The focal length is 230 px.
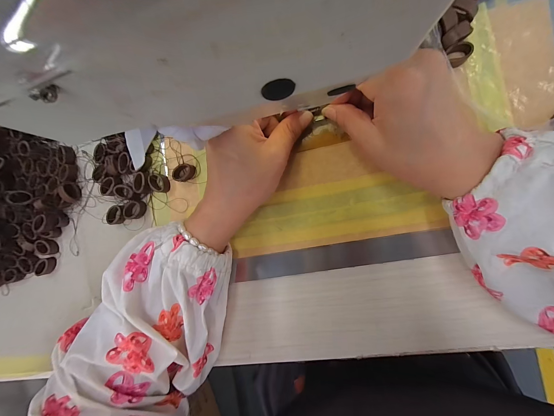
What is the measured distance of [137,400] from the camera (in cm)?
16.8

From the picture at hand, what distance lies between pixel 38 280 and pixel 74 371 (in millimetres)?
171

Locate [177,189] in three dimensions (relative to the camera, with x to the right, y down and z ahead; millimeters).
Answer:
(-98, -19, 230)

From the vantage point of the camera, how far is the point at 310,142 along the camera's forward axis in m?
0.21

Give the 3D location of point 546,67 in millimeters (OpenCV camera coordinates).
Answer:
(202, -105, 176)

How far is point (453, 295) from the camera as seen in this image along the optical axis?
187 millimetres

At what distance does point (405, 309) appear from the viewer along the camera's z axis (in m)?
0.20

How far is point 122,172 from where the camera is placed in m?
0.23

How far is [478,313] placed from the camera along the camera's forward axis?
18.5 centimetres

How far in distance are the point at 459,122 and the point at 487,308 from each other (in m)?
0.15

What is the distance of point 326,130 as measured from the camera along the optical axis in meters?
0.21

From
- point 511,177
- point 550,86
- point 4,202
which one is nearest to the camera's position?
point 511,177

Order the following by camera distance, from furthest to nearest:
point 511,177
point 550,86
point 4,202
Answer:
point 4,202
point 550,86
point 511,177

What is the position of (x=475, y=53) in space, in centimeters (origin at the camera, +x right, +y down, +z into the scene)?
(15.6, -12.2, 18.5)

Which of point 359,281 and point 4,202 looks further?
point 4,202

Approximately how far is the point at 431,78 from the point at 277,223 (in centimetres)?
14.5

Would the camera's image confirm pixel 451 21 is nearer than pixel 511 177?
No

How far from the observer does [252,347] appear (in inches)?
8.62

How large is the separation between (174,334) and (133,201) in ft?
0.43

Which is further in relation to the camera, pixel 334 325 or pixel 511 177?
pixel 334 325

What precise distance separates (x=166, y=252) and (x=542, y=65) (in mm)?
310

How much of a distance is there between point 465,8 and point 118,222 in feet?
1.14

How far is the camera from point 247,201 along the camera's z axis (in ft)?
0.56
